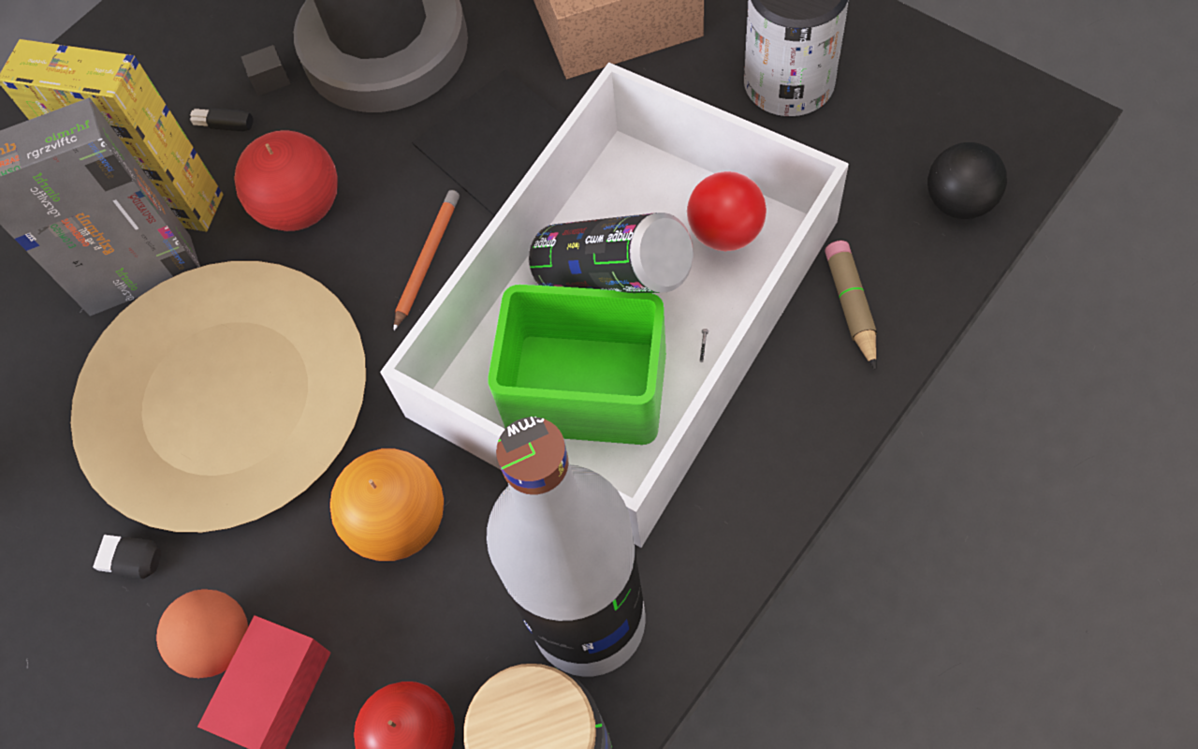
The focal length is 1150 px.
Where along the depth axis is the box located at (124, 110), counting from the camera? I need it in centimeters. About 79.5 cm from the camera.
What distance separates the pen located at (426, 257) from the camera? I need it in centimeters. Somewhere near 89.3 cm.
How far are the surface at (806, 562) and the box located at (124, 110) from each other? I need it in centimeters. Approximately 94.1 cm.
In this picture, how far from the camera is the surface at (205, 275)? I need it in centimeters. The surface at (205, 275) sits about 89.2 cm away.
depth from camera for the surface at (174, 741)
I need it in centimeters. 75.4 cm, roughly.
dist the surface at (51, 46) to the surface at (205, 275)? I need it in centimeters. approx 19.3 cm
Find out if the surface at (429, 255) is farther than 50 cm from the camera Yes
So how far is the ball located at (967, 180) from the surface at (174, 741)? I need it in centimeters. That's roughly 67.1 cm.
